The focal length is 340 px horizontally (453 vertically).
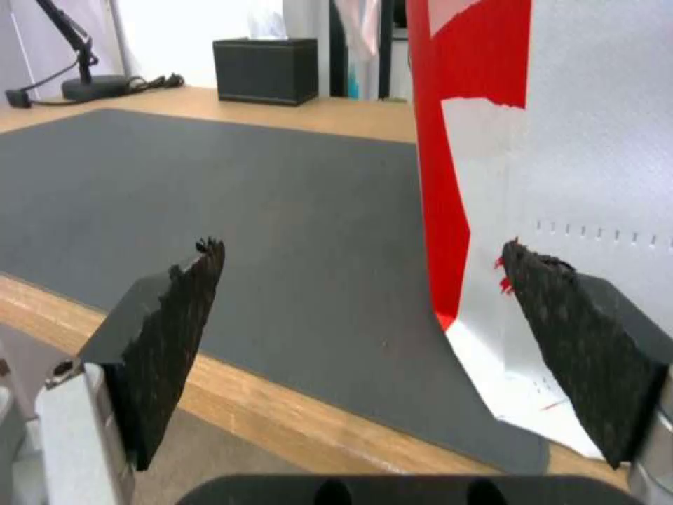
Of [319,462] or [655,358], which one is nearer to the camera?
[655,358]

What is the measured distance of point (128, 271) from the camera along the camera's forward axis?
11.37 inches

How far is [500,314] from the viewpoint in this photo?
7.83 inches

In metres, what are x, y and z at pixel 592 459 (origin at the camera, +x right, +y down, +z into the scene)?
(0.122, 0.074, 0.161)

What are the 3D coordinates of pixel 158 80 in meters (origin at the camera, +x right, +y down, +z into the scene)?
(-0.473, -0.344, 0.894)

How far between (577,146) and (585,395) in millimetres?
102

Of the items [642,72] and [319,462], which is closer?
[642,72]

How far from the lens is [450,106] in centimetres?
18.2

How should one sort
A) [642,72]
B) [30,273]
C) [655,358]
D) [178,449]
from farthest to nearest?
[178,449]
[30,273]
[642,72]
[655,358]

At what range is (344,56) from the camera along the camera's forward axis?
0.93m

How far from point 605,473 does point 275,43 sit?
2.390 ft

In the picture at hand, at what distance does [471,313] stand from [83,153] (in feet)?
1.88

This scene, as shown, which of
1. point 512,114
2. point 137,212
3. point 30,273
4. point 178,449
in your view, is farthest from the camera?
point 178,449

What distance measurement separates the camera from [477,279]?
0.20 meters

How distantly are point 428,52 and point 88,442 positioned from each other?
189 mm

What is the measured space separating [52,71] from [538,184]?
1.40 m

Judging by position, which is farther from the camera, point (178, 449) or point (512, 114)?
point (178, 449)

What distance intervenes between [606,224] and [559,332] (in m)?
0.09

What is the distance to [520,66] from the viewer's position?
0.15 metres

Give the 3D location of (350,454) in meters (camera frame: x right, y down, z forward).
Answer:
(0.007, 0.077, 0.172)

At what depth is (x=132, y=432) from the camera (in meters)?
0.08

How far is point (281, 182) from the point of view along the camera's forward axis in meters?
0.42

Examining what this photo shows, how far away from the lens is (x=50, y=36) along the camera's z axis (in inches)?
40.32
